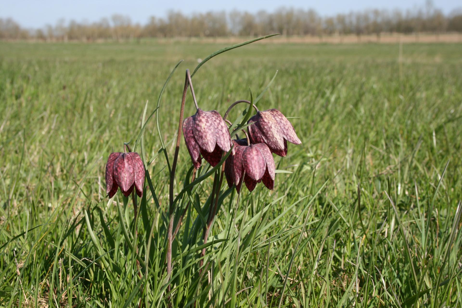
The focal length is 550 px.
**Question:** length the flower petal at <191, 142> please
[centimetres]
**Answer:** About 3.5 centimetres.

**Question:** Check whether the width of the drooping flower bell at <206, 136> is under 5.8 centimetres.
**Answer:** Yes.

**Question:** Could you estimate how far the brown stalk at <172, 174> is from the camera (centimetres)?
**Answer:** About 38.6 centimetres.

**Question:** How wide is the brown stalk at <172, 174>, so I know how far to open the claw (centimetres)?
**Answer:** About 0.3 centimetres.

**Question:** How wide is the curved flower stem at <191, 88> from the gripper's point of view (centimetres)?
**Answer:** About 0.2 centimetres.

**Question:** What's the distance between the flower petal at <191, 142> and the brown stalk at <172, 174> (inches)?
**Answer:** About 1.2 inches.

